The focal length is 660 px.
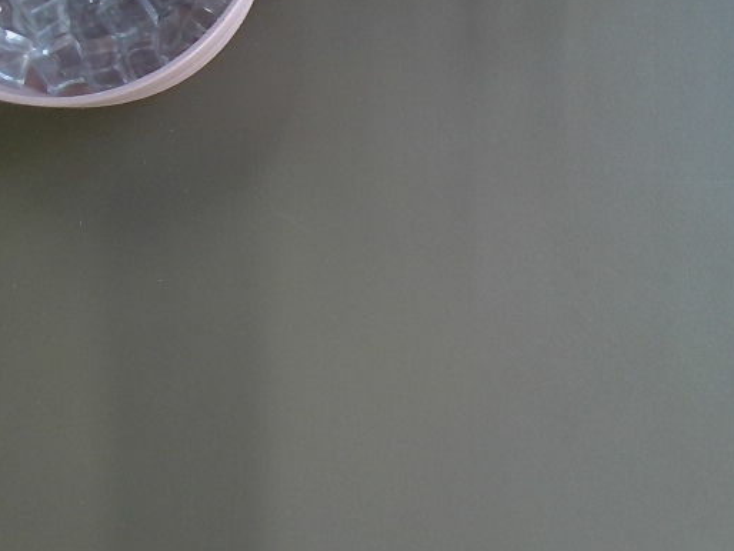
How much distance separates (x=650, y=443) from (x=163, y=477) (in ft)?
0.94

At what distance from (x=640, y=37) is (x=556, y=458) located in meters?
0.25

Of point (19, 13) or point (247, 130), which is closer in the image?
point (19, 13)

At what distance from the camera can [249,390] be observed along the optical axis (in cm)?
39.0

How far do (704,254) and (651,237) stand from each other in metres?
0.03

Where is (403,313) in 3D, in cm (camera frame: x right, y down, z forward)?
(2.1, 2.2, 38.8)

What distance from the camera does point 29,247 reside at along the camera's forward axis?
387mm

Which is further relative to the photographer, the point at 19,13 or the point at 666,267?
the point at 666,267

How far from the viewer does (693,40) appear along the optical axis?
38.2 cm

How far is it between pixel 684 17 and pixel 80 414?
0.42 metres

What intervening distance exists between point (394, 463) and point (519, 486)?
74 mm

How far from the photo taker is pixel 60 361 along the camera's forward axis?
39.0 centimetres

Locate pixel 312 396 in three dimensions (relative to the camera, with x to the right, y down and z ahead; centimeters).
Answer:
(-3.2, 7.1, 39.0)

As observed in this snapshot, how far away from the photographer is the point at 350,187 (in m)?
0.39

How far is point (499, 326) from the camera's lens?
0.39 meters

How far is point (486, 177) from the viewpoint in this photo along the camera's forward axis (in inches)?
15.16

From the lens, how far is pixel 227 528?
392 mm

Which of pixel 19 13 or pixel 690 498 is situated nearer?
pixel 19 13

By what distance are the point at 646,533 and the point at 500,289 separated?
0.546 ft

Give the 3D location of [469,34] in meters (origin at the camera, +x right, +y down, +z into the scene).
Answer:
(0.060, -0.141, 0.382)

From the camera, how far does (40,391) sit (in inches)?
15.36
